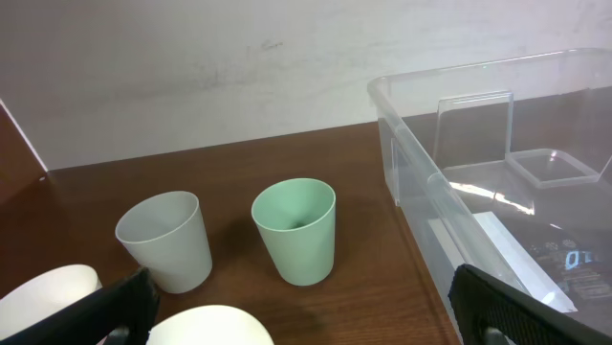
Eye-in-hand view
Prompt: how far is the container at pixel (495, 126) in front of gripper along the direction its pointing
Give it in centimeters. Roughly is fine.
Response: Roughly 32 cm ahead of the tips.

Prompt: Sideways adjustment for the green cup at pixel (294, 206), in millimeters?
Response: Probably 13 mm to the left.

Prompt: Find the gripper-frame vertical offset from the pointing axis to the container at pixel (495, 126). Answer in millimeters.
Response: Go 51 mm down.

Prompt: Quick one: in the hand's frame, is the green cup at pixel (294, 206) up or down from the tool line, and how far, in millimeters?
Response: Go 102 mm down.

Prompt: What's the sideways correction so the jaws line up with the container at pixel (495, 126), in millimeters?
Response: Estimate: 250 mm to the right.

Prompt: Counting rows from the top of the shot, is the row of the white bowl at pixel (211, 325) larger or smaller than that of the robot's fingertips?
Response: The row number is larger for the white bowl at pixel (211, 325).

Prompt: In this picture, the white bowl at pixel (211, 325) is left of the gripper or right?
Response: left

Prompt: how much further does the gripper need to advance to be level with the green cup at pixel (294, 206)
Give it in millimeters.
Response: 206 mm in the pointing direction.

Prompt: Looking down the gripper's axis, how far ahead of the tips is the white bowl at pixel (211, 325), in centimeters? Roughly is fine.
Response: Something like 9 cm.

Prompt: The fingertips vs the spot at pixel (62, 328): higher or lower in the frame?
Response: The fingertips are higher in the frame.

